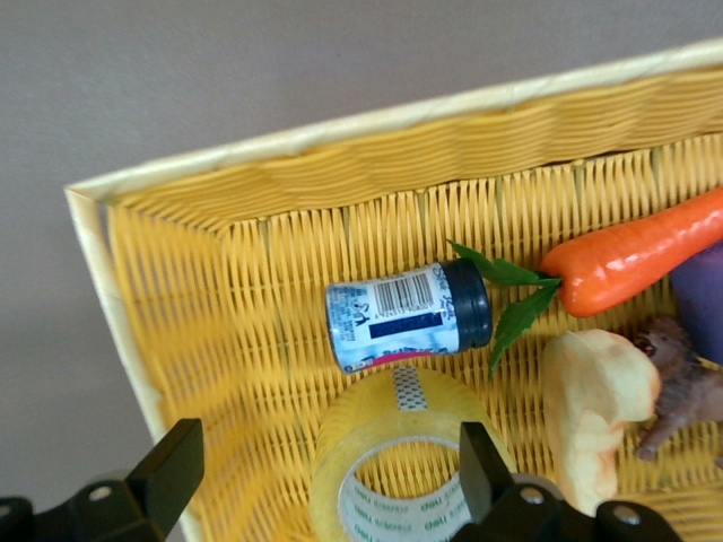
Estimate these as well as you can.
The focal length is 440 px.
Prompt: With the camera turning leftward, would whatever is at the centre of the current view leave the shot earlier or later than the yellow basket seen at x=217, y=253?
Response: earlier

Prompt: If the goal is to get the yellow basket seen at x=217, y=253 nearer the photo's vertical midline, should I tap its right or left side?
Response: left

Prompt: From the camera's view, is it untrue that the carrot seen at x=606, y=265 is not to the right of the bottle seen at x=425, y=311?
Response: yes

